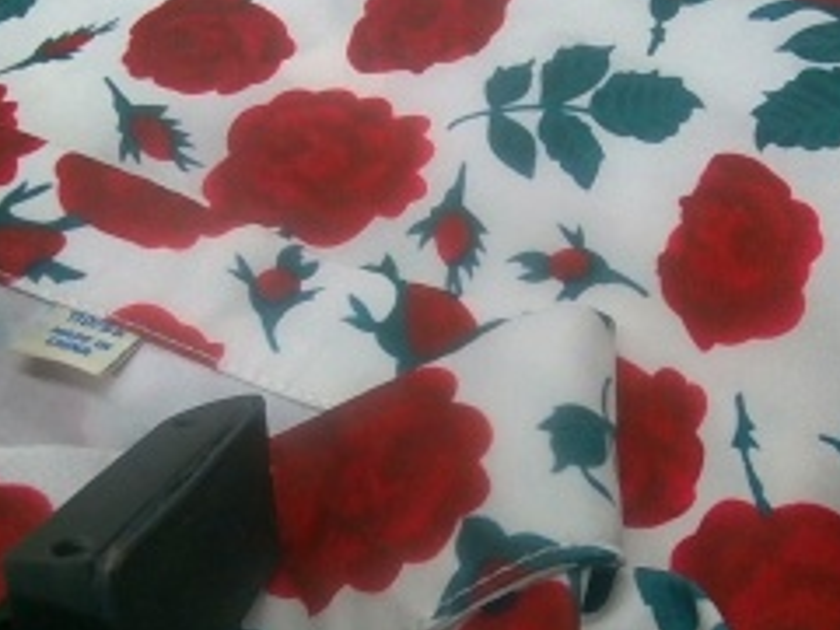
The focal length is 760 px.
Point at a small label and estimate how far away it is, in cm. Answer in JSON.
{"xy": [78, 344], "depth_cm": 11.4}
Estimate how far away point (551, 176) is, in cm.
13.8
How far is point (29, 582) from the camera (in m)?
0.061
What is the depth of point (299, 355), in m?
0.118
